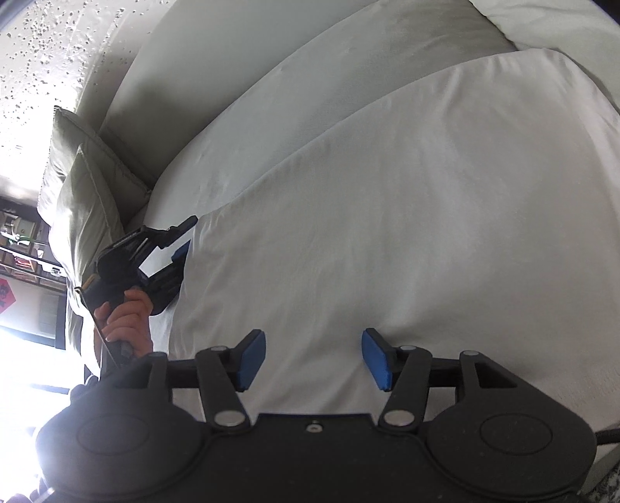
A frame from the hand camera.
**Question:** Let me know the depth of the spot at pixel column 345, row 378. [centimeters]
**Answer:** 14.3 cm.

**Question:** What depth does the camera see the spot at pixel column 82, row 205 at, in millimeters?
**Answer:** 545 mm.

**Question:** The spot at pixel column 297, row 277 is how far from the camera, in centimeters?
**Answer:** 19.3 cm.

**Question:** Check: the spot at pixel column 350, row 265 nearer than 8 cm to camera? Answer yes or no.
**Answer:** No.

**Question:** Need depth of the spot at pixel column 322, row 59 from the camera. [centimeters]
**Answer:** 27.8 cm.

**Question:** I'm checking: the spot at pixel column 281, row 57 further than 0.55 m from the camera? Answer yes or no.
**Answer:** No.

